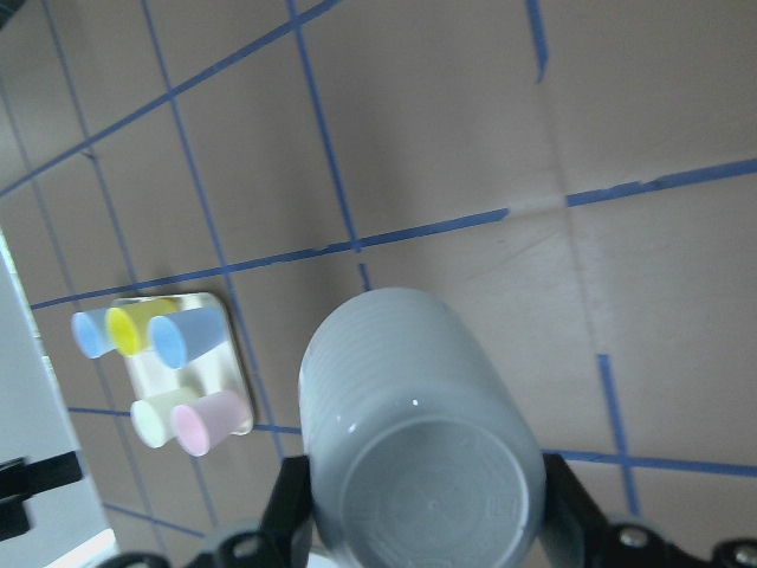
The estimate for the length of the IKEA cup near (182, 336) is 4 inches.
